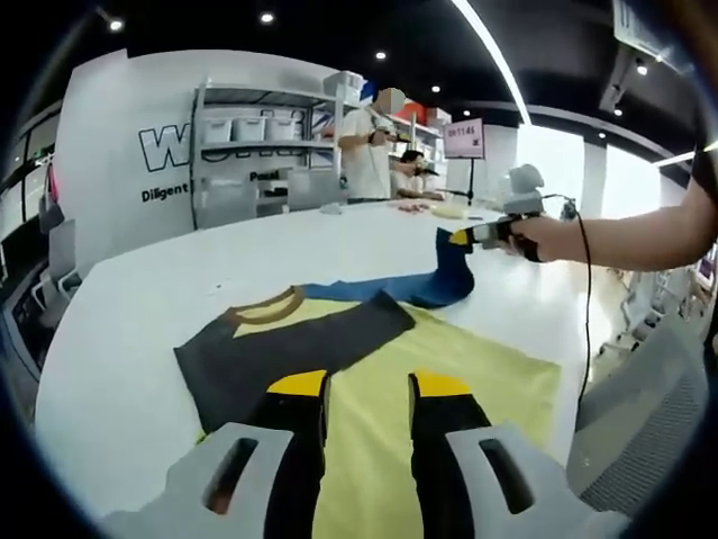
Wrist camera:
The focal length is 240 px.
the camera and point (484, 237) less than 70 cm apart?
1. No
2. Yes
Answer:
2
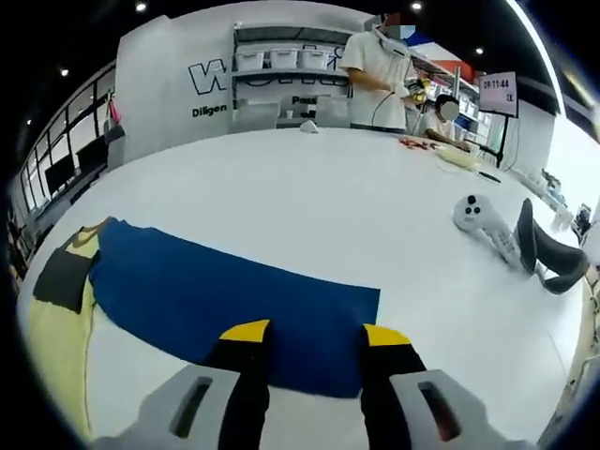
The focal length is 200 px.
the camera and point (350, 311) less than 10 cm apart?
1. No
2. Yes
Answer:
1
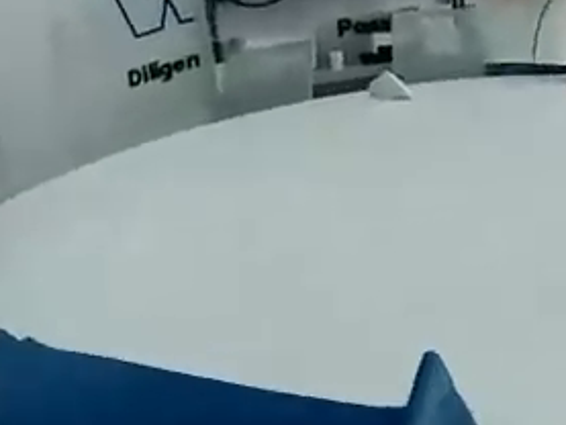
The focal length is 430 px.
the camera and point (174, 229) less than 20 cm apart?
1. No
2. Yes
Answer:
1
